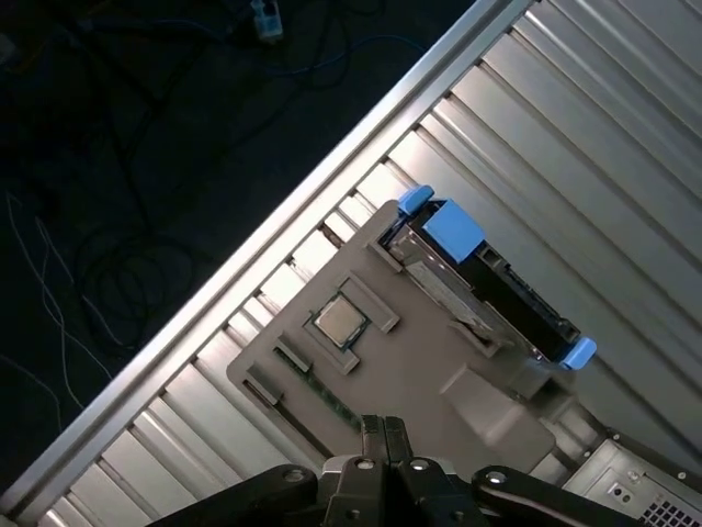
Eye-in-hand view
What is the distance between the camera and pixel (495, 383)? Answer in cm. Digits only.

36

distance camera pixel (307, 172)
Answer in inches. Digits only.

47

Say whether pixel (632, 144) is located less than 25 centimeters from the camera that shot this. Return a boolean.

False

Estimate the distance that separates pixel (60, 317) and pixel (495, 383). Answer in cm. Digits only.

128

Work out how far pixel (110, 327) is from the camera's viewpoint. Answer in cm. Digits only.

121

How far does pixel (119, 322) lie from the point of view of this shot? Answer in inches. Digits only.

48

